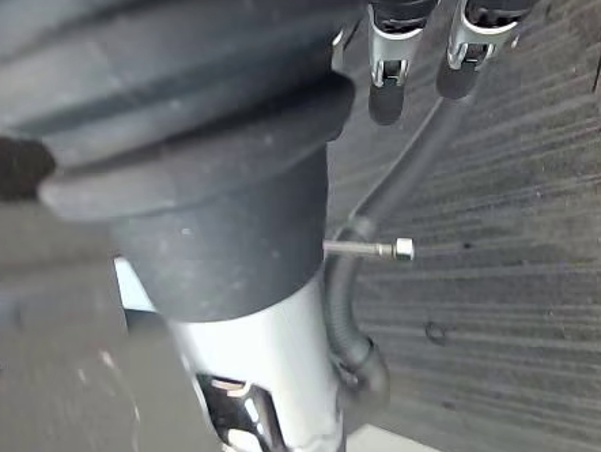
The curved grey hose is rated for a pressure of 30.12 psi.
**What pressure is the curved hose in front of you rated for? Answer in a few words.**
30.12 psi

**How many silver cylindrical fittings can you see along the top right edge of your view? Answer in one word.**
Two

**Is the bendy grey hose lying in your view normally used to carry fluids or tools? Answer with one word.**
Fluids

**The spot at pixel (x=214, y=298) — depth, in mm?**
72 mm

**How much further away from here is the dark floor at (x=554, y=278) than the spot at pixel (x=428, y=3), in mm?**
473 mm

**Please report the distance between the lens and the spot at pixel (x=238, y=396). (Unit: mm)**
83 mm

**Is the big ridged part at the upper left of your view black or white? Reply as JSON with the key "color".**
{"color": "black"}

